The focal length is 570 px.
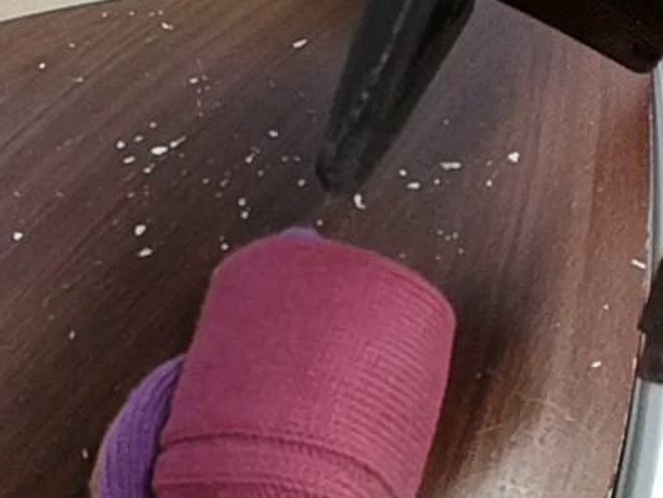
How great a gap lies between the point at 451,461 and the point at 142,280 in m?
0.103

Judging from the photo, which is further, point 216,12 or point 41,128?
point 216,12

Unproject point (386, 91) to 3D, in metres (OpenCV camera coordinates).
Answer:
(0.010, -0.027, 0.095)

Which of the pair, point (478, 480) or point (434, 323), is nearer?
point (434, 323)

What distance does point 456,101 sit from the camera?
0.252 meters

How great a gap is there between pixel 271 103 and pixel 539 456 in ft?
0.549

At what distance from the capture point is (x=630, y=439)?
15.3 cm

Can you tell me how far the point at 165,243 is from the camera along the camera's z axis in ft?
0.567

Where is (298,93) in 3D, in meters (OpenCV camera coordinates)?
(-0.014, -0.067, 0.237)

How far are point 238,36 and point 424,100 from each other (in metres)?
0.097

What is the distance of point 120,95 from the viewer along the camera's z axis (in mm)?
222

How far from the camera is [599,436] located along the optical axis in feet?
0.493

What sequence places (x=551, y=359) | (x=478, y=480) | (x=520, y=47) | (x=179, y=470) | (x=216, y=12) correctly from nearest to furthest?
(x=179, y=470), (x=478, y=480), (x=551, y=359), (x=216, y=12), (x=520, y=47)

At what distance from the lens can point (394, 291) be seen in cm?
10.2

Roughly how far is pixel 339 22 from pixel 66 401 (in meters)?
0.235

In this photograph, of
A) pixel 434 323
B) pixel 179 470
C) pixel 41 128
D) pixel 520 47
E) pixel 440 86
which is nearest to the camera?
pixel 179 470

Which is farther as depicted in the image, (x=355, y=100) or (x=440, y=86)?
(x=440, y=86)

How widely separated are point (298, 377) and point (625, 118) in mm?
264

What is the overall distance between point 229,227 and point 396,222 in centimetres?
5.7

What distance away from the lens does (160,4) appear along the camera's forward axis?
0.921 ft

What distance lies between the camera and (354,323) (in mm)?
96

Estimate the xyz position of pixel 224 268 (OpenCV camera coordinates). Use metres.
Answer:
(-0.022, 0.004, 0.113)

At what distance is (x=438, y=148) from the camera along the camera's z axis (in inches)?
8.87
